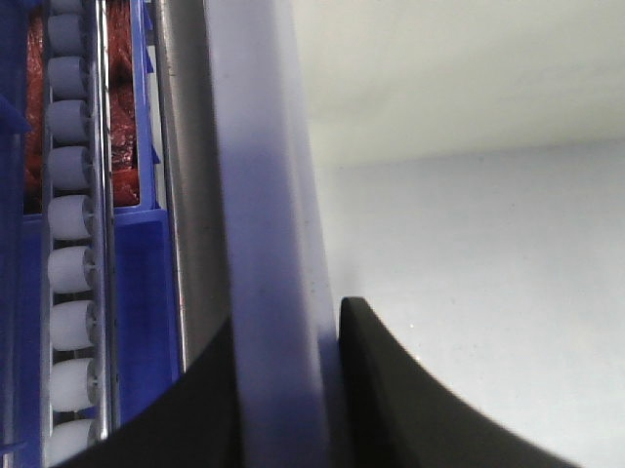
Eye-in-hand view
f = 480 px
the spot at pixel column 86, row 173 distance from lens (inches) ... 13.2
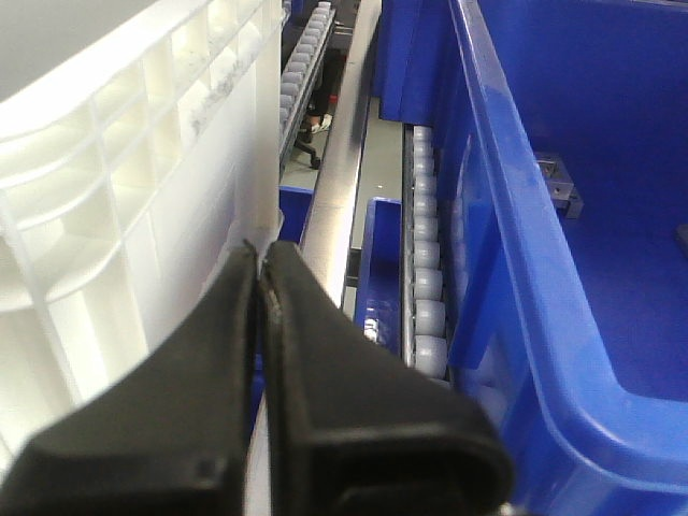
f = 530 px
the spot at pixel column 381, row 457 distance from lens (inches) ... 2.1
